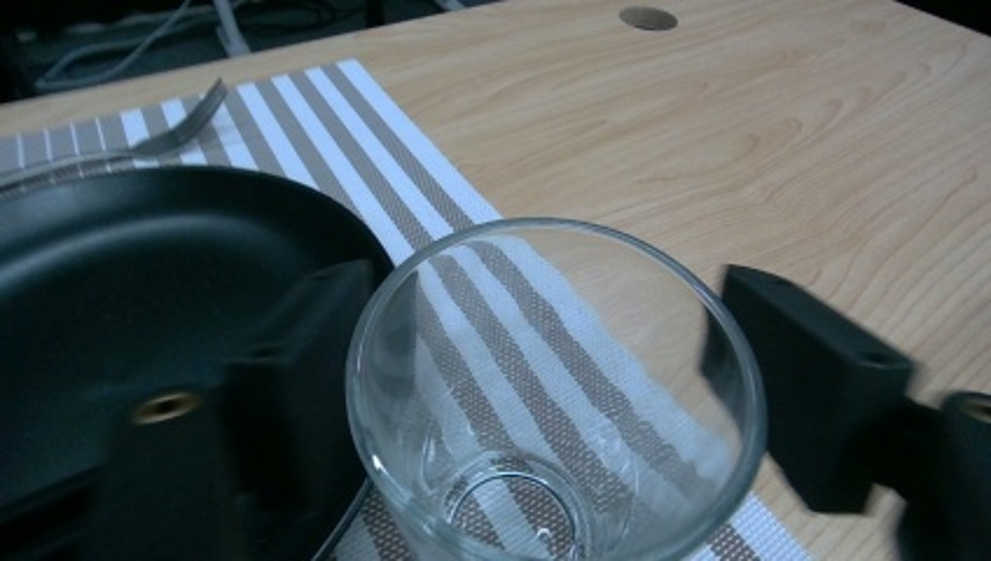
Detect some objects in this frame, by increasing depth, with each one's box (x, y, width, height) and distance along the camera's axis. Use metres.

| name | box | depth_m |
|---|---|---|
| black pan | [0, 168, 390, 344] | 0.209 |
| silver fork | [0, 79, 227, 113] | 0.283 |
| striped placemat | [0, 61, 809, 500] | 0.302 |

